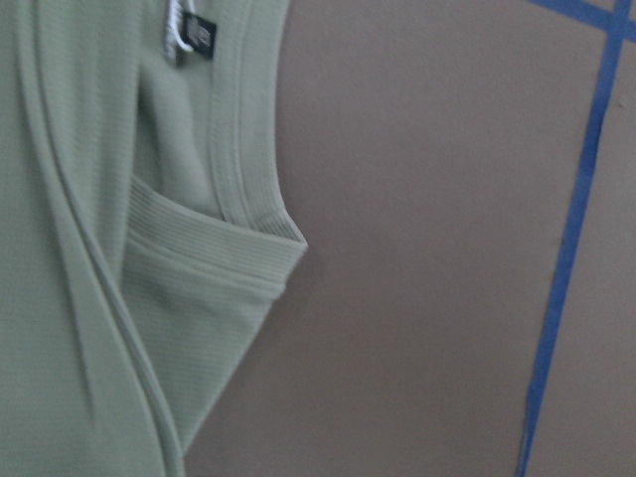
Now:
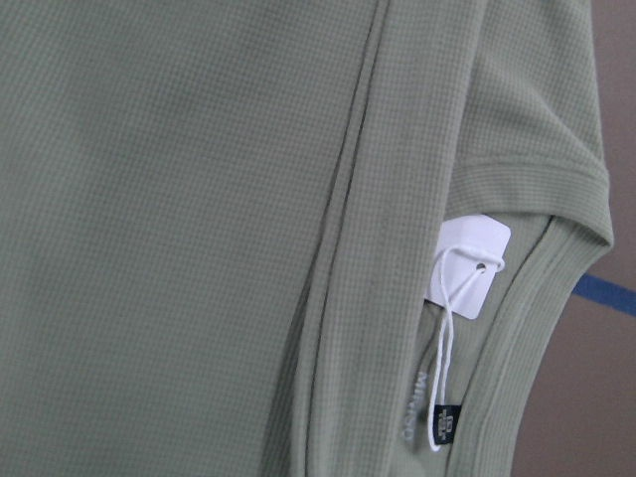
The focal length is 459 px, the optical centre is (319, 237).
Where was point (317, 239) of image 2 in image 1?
out of view
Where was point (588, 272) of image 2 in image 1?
out of view
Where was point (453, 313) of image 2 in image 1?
out of view
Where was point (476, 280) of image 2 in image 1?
out of view
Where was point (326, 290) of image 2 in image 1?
out of view
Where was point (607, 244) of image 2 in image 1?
out of view
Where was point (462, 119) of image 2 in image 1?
out of view
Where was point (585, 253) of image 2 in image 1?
out of view
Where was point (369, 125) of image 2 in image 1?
out of view
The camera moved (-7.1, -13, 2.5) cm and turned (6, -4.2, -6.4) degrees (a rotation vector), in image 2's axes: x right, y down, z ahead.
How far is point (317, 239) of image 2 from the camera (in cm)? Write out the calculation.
In image 1: out of view, so can't triangulate
Estimated depth ≈ 17.1 cm
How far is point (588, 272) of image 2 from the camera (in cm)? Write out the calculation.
In image 1: out of view, so can't triangulate
Estimated depth ≈ 18.9 cm
